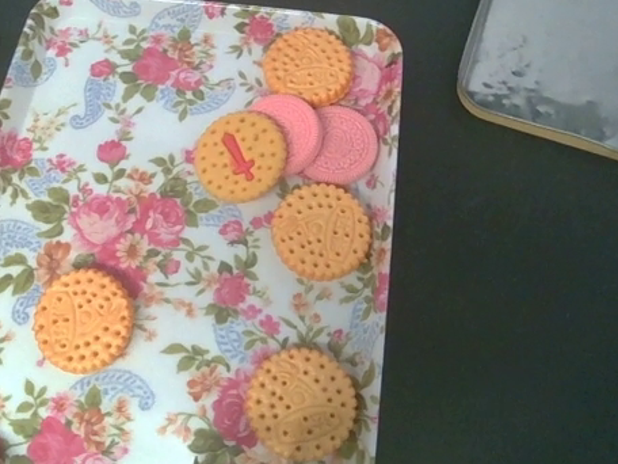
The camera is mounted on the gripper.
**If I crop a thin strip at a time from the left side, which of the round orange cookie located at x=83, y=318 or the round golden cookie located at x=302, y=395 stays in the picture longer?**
The round golden cookie.

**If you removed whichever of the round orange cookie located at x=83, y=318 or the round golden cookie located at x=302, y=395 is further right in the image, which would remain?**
The round orange cookie.

